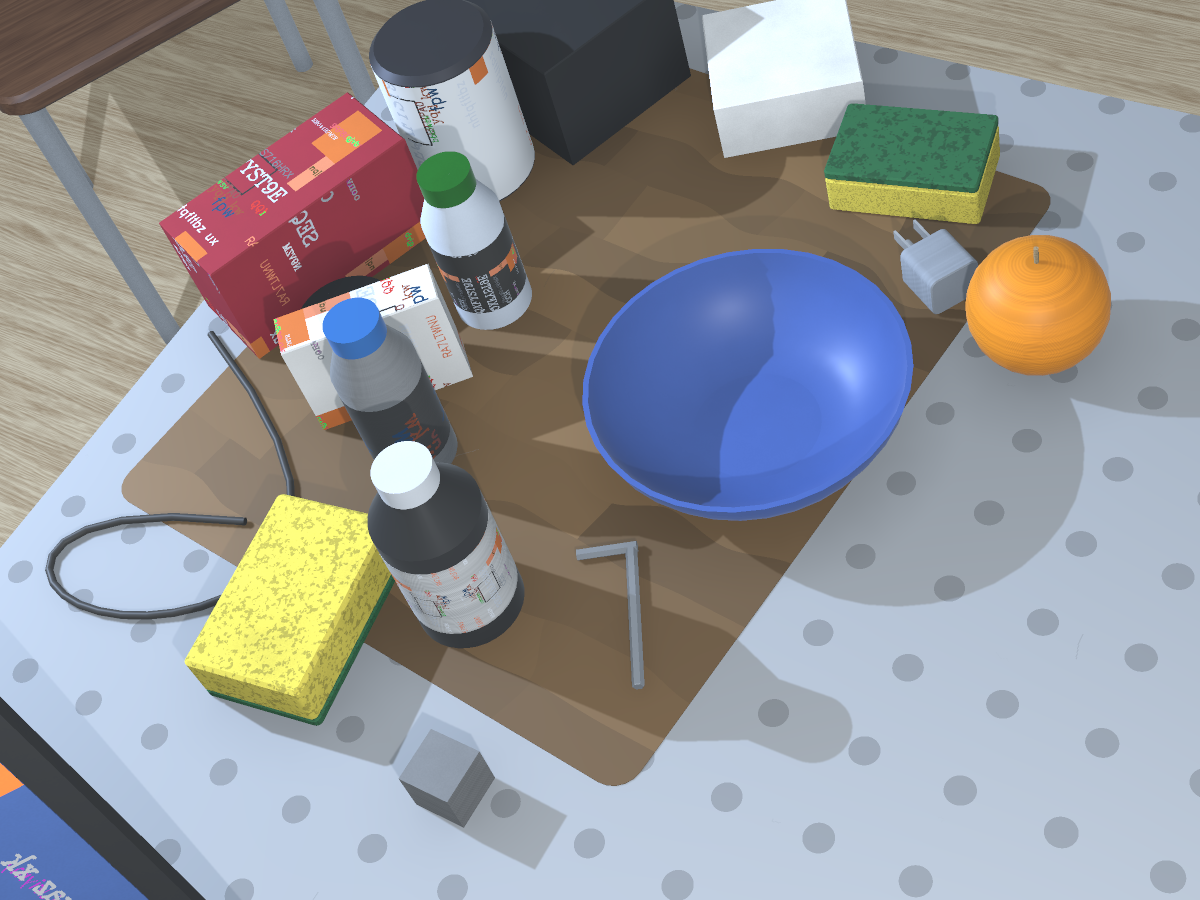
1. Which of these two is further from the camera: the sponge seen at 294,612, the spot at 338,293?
spot at 338,293
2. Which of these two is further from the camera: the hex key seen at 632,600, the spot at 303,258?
spot at 303,258
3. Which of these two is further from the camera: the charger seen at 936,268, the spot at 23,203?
spot at 23,203
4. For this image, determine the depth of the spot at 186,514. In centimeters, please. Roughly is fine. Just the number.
99
